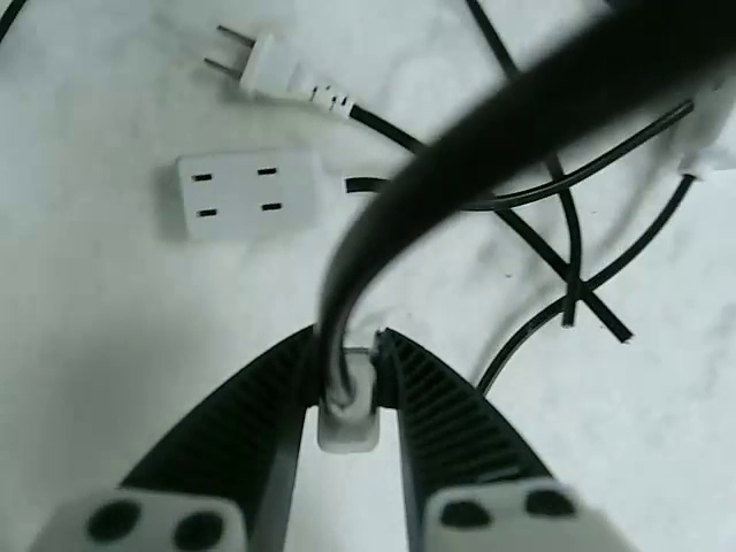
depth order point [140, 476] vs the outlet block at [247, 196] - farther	outlet block at [247, 196]
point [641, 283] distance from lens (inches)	7.9
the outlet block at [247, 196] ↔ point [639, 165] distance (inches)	5.8
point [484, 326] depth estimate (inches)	7.8
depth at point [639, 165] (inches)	7.7
